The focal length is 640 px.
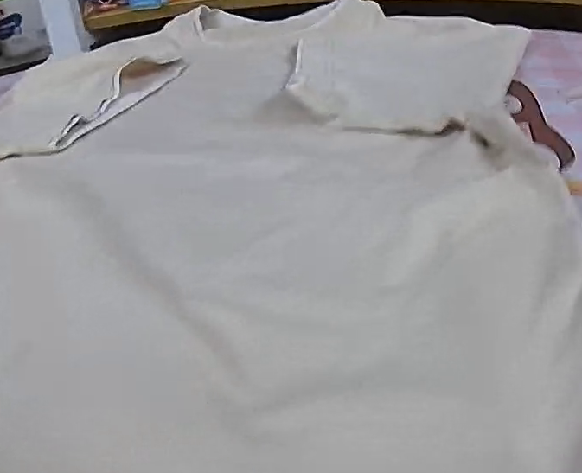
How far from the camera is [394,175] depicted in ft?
1.126

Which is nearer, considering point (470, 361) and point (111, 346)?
point (470, 361)

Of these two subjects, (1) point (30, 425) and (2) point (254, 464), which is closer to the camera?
(2) point (254, 464)

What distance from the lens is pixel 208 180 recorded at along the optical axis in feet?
1.222

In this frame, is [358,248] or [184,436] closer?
[184,436]

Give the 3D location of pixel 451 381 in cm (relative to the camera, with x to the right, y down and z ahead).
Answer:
(5.6, 5.0, 21.8)

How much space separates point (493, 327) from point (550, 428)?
0.053m

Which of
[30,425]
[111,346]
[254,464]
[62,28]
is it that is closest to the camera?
[254,464]

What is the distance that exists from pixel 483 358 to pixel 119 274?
6.91 inches

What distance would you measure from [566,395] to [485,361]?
3.3cm

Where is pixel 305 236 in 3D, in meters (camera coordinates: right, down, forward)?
(0.007, 0.000, 0.307)

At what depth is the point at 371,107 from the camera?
42.3 centimetres

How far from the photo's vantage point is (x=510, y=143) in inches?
13.33

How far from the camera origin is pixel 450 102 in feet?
1.356

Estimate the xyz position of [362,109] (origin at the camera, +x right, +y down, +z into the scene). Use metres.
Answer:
(0.045, -0.085, 0.421)

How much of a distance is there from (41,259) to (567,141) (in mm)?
310

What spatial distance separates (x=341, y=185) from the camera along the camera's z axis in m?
0.342

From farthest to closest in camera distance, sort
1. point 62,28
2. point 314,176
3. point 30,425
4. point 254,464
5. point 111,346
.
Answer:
point 62,28
point 314,176
point 111,346
point 30,425
point 254,464

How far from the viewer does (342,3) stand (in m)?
0.584

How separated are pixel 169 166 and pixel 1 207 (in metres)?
0.117

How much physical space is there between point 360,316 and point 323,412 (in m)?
0.051

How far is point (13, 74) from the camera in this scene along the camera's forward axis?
0.703m

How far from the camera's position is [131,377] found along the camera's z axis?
246mm
